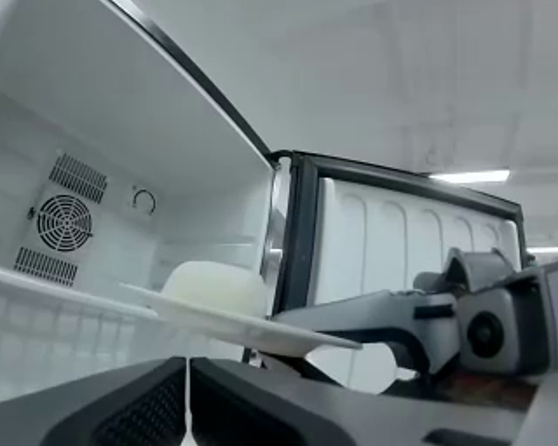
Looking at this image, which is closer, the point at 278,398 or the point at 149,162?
the point at 278,398

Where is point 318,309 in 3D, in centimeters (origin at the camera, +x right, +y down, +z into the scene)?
(2.4, 4.9, 15.4)

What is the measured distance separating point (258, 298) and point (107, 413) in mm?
111

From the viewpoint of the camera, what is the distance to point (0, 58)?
5.81 inches

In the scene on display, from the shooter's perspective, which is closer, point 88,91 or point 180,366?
point 180,366

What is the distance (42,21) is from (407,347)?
378 mm

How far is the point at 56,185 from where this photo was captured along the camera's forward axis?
10.54 inches

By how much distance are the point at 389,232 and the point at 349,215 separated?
6.0cm

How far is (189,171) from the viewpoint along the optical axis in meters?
0.391

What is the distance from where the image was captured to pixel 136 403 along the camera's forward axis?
0.062m

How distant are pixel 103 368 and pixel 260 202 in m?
0.355

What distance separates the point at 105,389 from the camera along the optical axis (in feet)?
0.205

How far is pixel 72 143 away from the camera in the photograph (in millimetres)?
289

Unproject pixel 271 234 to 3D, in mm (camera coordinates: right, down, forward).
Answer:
(-10, 15, 360)

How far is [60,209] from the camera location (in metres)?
0.270

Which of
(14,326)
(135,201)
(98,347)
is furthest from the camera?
(135,201)

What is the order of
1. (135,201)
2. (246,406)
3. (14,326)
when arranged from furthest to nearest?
1. (135,201)
2. (14,326)
3. (246,406)

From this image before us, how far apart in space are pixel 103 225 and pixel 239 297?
0.304 m

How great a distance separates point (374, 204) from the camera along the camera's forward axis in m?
0.383

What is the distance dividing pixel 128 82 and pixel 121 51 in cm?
4.0

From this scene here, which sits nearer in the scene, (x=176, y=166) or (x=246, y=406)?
(x=246, y=406)

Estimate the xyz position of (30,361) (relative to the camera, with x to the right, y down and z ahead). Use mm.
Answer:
(-305, 189, 213)

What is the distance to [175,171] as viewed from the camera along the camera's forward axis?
1.281ft
